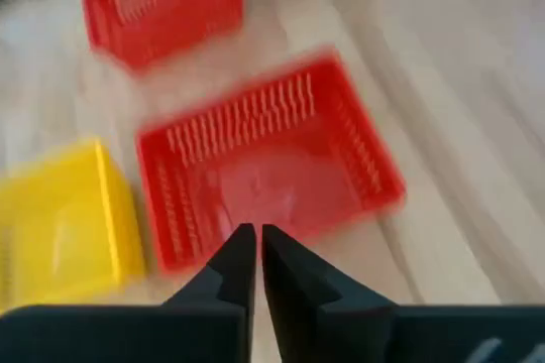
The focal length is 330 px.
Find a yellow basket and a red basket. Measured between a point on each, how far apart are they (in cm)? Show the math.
Yellow basket: at (41, 243), depth ≈ 30.0 cm
Red basket: at (273, 157), depth ≈ 26.7 cm
Difference in the image plane ≈ 22.1 cm
Depth difference = 30.0 - 26.7 = 3.3 cm
Distance = √(difference in the image plane² + depth difference²) = √(22.1² + 3.3²) = 22.3 cm
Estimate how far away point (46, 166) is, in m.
0.25
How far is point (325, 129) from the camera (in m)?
0.26
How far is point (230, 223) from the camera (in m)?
0.26
